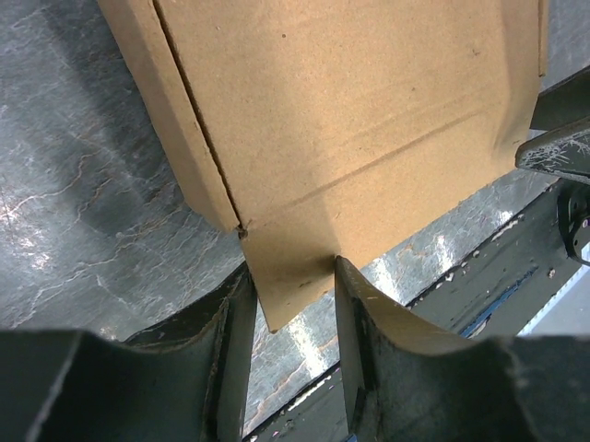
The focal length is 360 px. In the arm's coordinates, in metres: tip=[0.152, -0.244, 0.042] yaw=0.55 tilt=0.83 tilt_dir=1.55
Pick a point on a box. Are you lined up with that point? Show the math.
Box: pixel (323, 126)
Where the gripper would land if lowered straight down: (295, 269)
Gap right in the picture ≈ 0.000 m
Gap up in the picture ≈ 0.056 m
Picture right, in the arm's axes = (cos(yaw), sin(yaw)) = (cos(0.55), sin(0.55)) = (0.853, 0.523)
Picture up, in the arm's axes = (-sin(yaw), cos(yaw)) = (-0.523, 0.853)
Move = gap right × picture right + gap up × picture up = 0.000 × (0.853, 0.523) + 0.056 × (-0.523, 0.853) = (-0.029, 0.048) m
Target = tip + move = (0.152, -0.244) + (-0.029, 0.048) = (0.123, -0.196) m
Length of the move = √((-0.029)² + 0.048²) = 0.056 m
Lined up (within 0.02 m)? 0.056 ≥ 0.02, so no
